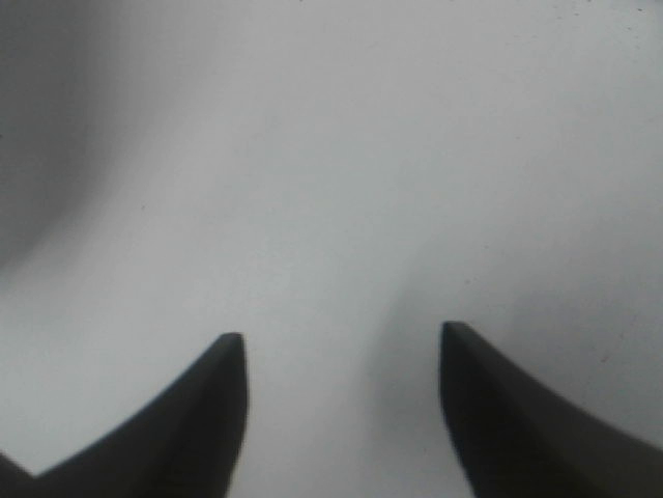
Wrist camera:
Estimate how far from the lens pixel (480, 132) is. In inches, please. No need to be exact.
9
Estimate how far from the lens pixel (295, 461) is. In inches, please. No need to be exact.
8
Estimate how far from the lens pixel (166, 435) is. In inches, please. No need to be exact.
3
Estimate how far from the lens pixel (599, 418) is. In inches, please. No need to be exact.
8
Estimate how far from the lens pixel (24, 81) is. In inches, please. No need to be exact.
10
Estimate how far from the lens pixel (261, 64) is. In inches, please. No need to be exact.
10
